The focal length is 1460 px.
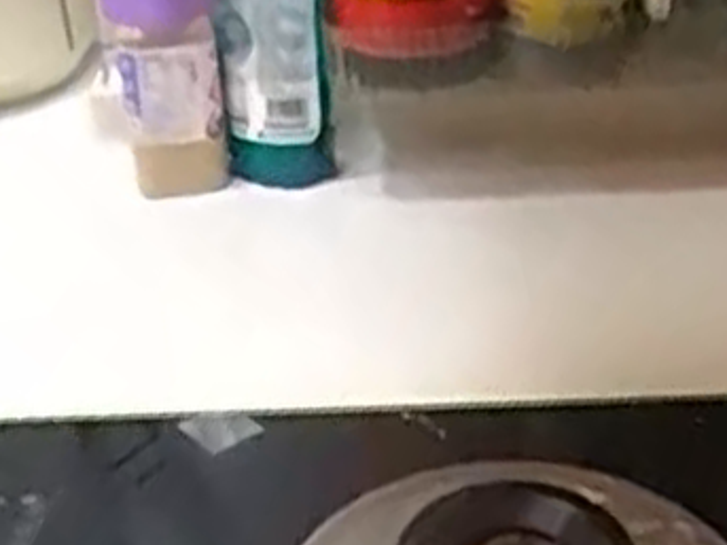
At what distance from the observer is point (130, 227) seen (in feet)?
3.575

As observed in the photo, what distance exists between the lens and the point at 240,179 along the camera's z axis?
99.5 centimetres

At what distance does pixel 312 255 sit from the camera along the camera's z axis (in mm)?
1017

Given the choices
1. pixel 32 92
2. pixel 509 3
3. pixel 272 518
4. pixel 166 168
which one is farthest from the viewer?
pixel 272 518

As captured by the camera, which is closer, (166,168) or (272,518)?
(166,168)

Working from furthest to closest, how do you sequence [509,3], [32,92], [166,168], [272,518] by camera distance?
1. [272,518]
2. [32,92]
3. [166,168]
4. [509,3]

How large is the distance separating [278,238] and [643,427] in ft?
1.099

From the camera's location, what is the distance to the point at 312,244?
101.5 cm

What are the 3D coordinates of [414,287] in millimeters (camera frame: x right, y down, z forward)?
(34, 10, 975)

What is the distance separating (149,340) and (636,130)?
397 millimetres

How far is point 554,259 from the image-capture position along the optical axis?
3.015 feet

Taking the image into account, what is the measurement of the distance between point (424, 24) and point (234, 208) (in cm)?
23.0

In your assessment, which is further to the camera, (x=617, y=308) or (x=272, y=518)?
(x=272, y=518)

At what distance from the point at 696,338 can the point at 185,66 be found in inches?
14.37

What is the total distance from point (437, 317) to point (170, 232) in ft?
0.744

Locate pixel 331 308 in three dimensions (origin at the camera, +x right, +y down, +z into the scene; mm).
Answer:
(-22, 25, 1019)

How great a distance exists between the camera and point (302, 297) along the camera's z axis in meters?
1.031

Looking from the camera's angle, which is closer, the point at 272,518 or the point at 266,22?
the point at 266,22

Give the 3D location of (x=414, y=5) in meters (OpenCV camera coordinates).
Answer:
(0.031, -0.163, 0.882)

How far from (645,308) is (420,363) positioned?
0.160m

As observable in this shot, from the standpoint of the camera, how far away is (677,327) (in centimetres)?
90.4

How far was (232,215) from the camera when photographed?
1045 millimetres

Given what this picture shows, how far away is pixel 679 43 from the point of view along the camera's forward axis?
2.928 ft
